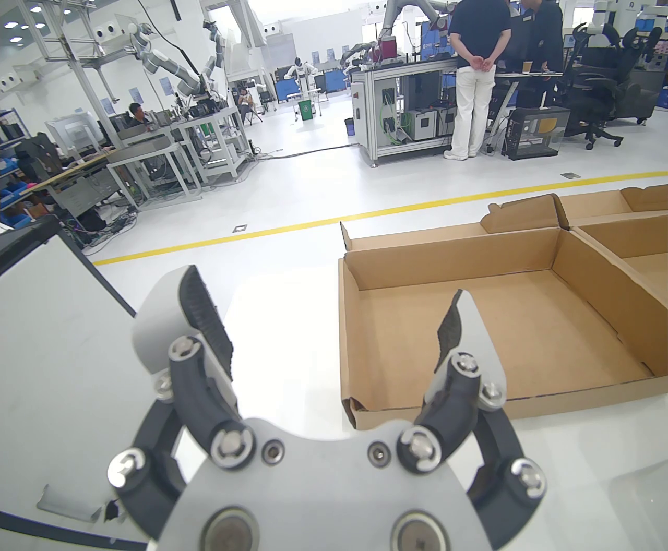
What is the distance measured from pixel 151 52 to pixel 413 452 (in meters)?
3.835

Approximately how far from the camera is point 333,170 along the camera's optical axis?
3097mm

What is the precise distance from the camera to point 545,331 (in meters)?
0.285

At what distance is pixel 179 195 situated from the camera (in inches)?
136.38

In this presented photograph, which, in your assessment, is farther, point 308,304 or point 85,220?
point 85,220

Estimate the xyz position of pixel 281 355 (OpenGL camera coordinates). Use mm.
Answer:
(-61, -104, -339)

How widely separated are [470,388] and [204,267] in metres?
2.166

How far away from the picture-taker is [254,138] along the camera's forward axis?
501.7 cm

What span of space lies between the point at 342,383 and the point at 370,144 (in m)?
3.164

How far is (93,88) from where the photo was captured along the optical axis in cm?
305.5

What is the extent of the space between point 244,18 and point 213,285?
5.226m

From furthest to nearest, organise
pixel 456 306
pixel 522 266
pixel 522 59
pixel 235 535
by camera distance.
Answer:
pixel 522 59 → pixel 522 266 → pixel 456 306 → pixel 235 535

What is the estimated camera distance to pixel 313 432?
0.261m

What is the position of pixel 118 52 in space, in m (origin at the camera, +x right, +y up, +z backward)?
(-2.649, 2.883, -2.847)

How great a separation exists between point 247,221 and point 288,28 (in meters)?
4.639

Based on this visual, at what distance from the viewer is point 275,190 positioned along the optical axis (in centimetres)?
295.9

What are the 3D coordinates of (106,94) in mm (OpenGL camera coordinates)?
(-3400, 2852, -3532)

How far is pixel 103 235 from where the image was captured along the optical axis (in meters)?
2.832

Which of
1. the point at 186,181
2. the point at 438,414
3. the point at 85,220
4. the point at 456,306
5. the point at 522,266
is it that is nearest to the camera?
the point at 438,414

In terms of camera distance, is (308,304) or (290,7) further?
(290,7)

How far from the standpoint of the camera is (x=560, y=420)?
215 mm

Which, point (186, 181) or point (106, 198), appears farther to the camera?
point (186, 181)

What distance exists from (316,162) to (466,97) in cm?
187.9
